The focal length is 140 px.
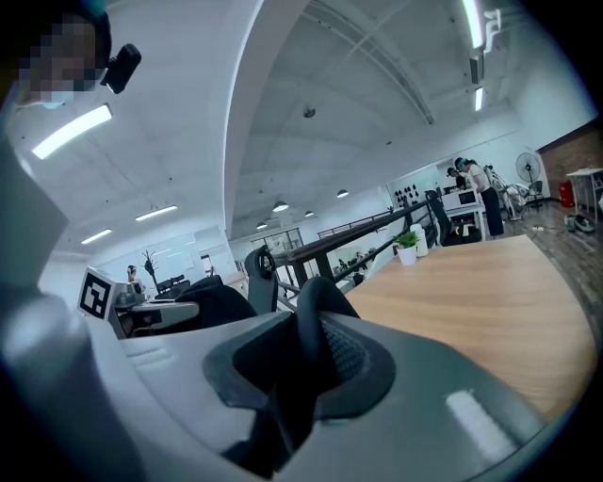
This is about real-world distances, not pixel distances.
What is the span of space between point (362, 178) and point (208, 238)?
6720 millimetres

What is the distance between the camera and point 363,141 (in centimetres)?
413.5

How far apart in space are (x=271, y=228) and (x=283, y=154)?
3789 mm

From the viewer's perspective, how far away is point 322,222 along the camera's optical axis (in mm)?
7403

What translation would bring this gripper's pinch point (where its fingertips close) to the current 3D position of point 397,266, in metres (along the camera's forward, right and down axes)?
(0.600, 0.540, 0.091)

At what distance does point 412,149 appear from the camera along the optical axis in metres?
4.098

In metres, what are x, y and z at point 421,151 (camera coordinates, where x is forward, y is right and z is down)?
(3.907, 4.534, -3.429)

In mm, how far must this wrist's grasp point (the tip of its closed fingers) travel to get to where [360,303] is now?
515

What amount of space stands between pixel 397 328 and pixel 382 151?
22.097 feet

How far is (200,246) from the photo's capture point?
4322 mm

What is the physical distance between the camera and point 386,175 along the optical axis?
5.211 meters

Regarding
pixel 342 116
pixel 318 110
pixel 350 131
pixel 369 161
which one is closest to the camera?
pixel 318 110

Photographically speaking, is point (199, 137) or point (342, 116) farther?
point (342, 116)

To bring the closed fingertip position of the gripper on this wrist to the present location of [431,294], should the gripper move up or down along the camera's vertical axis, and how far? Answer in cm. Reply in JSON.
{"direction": "down", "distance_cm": 13.0}

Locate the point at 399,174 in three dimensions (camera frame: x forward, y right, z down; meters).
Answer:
(4.906, 4.002, -2.759)

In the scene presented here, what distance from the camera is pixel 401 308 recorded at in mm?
386

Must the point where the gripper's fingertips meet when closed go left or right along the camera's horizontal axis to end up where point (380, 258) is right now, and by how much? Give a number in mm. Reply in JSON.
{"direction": "right", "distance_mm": 2206}

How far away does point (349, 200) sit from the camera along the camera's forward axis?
6713mm

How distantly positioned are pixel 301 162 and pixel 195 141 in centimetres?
328.8

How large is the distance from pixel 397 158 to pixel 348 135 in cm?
259.5

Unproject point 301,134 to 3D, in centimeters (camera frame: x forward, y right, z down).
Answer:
(326.0, -0.3, -285.0)

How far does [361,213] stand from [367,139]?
326.5 cm

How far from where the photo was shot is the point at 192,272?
3.960 metres

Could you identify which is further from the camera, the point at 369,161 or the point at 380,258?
the point at 369,161

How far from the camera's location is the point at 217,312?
0.205 m

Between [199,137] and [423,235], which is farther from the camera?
[199,137]

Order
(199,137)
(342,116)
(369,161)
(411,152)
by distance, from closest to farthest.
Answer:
(199,137) → (342,116) → (411,152) → (369,161)
